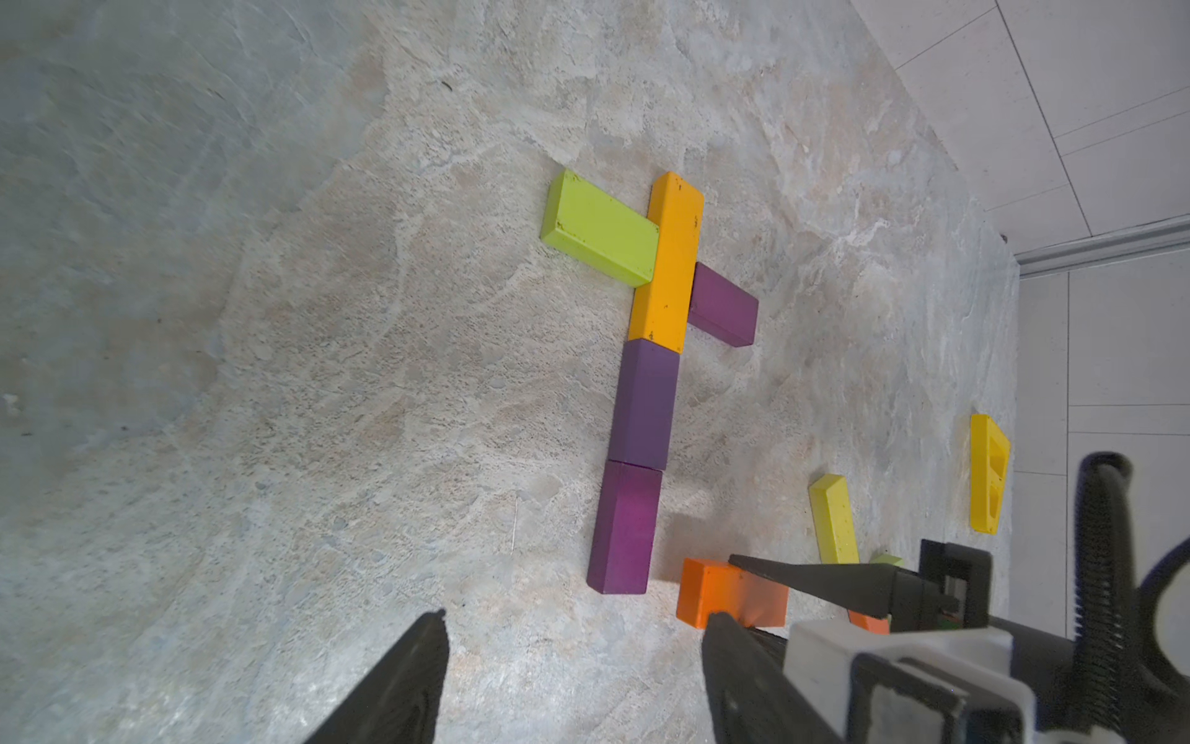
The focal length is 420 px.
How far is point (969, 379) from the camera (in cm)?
51.4
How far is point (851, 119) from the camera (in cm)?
36.8
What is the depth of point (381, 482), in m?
0.156
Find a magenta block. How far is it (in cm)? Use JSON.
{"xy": [625, 527], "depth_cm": 20.1}
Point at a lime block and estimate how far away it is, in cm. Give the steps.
Pixel: (602, 227)
Endpoints: (547, 199), (654, 267)
Size in the image = √((654 - 547)² + (267 - 199)²) = 127 px
Actual size ≈ 6.2 cm
Distance = focal length · actual size / size in the image = 420 · 6.2 / 127 = 20.5 cm
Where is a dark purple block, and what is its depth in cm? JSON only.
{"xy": [643, 402], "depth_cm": 21.1}
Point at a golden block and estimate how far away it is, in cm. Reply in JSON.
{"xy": [670, 264], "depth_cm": 22.2}
